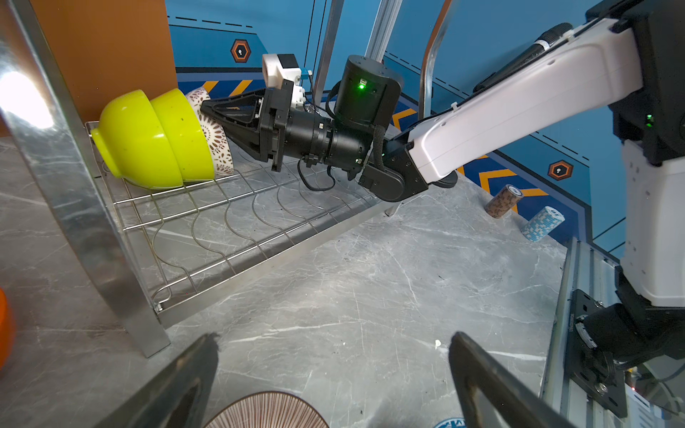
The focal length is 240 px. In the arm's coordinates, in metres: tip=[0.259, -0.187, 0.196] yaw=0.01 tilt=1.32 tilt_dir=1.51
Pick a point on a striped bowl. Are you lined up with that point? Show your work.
Striped bowl: pixel (267, 412)
Spot straight below the gripper: (288, 415)
Offset right in the picture ≈ -0.015 m
Offset up in the picture ≈ 0.002 m
Picture right, in the arm's axes = (cos(yaw), sin(yaw)) = (cos(0.01), sin(0.01)) = (1.000, 0.010)
Picture up, in the arm's axes = (-sin(yaw), cos(yaw)) = (-0.010, 1.000)
Move = offset right × picture right + offset up × picture up = -0.015 × (1.000, 0.010) + 0.002 × (-0.010, 1.000) = (-0.015, 0.002) m
Goal = tip + move = (0.259, -0.187) + (-0.015, 0.002) = (0.244, -0.185) m
Distance to move = √((-0.015)² + 0.002²) = 0.015 m
Lined up (within 0.02 m)? 0.015 < 0.02, so yes
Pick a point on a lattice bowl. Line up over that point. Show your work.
Lattice bowl: pixel (217, 144)
Spot straight below the gripper: (288, 415)
Offset right in the picture ≈ -0.130 m
Offset up in the picture ≈ 0.232 m
Picture right, in the arm's axes = (cos(yaw), sin(yaw)) = (cos(0.01), sin(0.01)) = (1.000, 0.010)
Picture up, in the arm's axes = (-sin(yaw), cos(yaw)) = (-0.010, 1.000)
Move = offset right × picture right + offset up × picture up = -0.130 × (1.000, 0.010) + 0.232 × (-0.010, 1.000) = (-0.132, 0.231) m
Goal = tip + move = (0.259, -0.187) + (-0.132, 0.231) = (0.127, 0.044) m
Distance to move = √((-0.132)² + 0.231²) = 0.266 m
Lined up already (within 0.02 m)? 0.266 ≥ 0.02, so no
